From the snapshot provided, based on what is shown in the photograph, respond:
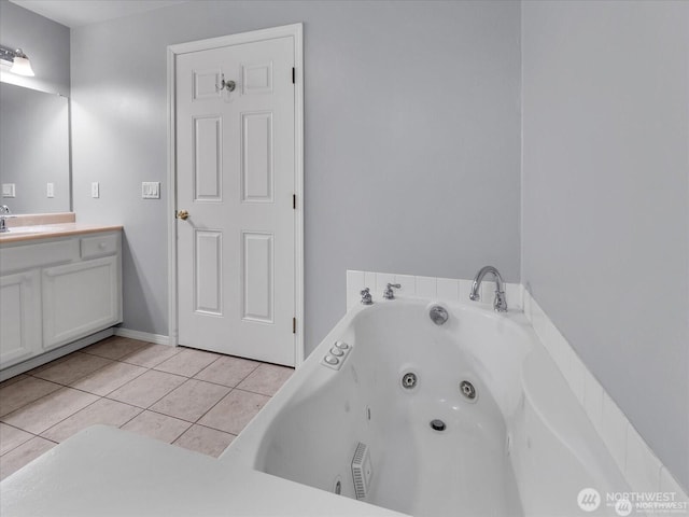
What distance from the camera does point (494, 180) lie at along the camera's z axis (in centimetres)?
181

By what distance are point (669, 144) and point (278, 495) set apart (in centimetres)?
80

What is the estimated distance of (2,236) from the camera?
201 cm

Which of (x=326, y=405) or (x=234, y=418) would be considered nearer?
(x=326, y=405)

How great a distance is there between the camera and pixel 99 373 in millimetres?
2236

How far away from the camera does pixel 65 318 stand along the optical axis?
93.4 inches

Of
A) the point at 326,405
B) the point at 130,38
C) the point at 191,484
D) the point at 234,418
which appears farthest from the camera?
the point at 130,38

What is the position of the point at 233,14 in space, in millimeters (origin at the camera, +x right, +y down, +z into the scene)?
(-699, -1530, 2270)

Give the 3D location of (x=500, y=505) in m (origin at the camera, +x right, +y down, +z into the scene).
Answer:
(0.48, 0.75, 1.10)

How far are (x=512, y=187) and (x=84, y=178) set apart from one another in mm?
3022

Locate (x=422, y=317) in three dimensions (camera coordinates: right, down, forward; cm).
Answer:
(37, 28, 171)

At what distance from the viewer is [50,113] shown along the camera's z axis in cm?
268

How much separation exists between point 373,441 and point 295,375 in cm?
52

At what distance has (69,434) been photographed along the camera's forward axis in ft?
5.41

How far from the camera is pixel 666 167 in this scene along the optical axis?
1.86 feet

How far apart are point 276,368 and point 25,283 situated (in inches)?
61.1

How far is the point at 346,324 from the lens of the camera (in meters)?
1.50

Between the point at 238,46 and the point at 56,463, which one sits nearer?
the point at 56,463

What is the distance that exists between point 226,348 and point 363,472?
1568 mm

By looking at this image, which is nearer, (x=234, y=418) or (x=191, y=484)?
(x=191, y=484)

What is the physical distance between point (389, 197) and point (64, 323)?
2248 mm

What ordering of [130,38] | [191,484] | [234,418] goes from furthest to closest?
[130,38] > [234,418] > [191,484]

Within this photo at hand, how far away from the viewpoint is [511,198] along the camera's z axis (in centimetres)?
180
